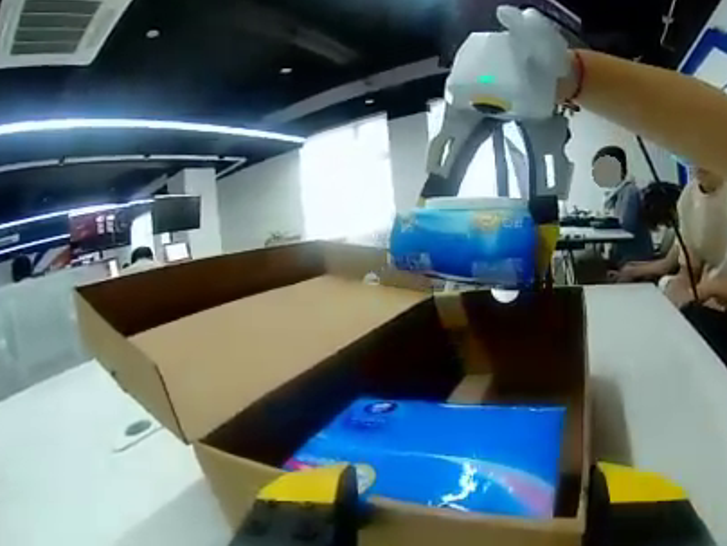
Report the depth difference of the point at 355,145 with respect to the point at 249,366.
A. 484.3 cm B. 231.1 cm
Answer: A. 484.3 cm
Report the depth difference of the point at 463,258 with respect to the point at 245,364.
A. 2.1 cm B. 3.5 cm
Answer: B. 3.5 cm
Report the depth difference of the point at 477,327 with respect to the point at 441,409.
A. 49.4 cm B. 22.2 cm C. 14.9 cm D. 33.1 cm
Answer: C. 14.9 cm
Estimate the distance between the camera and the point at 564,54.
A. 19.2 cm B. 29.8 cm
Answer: A. 19.2 cm
